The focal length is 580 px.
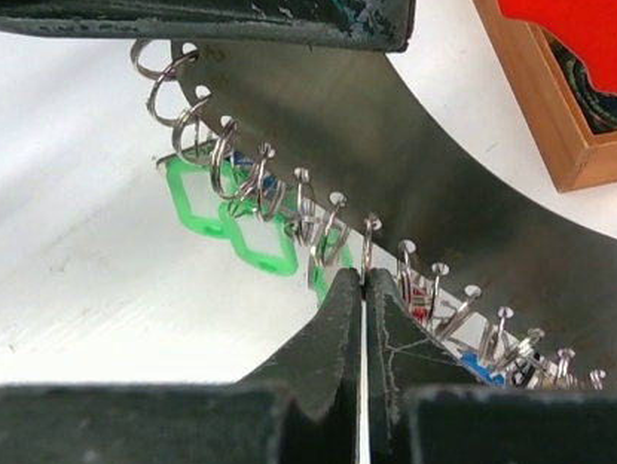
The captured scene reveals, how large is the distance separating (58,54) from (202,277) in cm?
18.6

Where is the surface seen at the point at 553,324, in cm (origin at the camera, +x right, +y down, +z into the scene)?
(7.3, 2.8, 16.7)

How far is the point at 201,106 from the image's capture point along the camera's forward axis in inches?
5.87

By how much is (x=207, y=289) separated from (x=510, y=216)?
7.62 inches

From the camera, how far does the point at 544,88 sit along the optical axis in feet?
0.989

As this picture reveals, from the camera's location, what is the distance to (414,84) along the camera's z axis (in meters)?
0.354

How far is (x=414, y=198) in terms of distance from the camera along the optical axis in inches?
6.08

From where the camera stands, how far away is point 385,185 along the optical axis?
0.505 feet

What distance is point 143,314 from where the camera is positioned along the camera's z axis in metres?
0.310

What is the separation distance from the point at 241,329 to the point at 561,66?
8.61 inches

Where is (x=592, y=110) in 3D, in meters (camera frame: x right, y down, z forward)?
(0.148, -0.063, 0.286)

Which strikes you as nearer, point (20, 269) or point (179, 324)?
point (179, 324)

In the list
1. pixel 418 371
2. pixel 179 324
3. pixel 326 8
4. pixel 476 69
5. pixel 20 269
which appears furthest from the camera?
pixel 476 69

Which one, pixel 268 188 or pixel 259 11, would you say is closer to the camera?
pixel 259 11

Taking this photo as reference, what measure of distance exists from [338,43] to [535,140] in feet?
0.839

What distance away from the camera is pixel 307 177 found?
0.509 feet

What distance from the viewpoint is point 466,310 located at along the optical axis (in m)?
0.168

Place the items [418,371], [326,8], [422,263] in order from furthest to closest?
[422,263]
[326,8]
[418,371]

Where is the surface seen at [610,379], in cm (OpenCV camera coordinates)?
(9.1, 4.5, 16.8)

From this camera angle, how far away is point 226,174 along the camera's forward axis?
0.156 meters

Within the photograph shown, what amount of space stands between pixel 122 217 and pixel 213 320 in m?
0.081

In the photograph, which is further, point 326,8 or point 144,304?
point 144,304

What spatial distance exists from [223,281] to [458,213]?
182 millimetres
